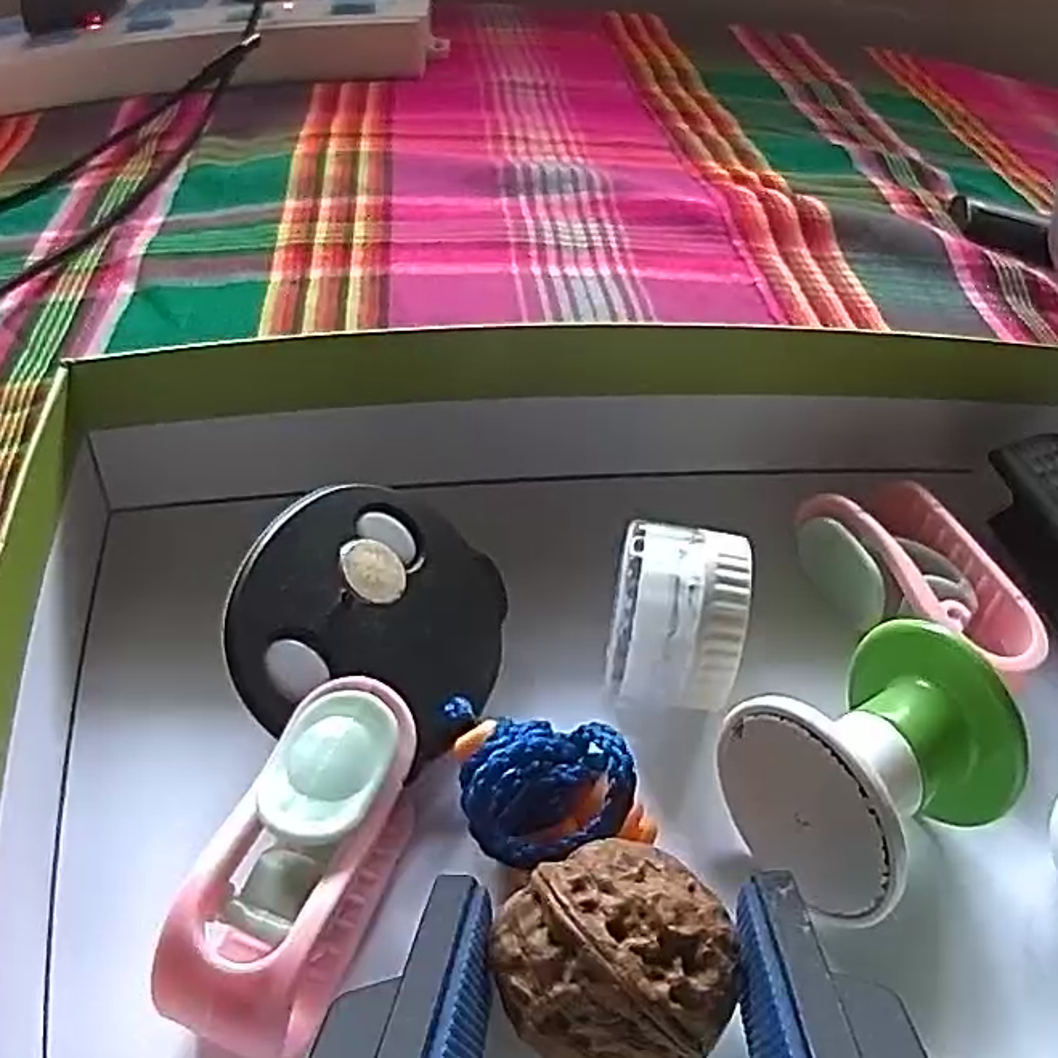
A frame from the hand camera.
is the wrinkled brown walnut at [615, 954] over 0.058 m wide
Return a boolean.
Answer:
False
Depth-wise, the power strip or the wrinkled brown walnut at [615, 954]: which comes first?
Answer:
wrinkled brown walnut
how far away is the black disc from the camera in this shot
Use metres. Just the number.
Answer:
0.138
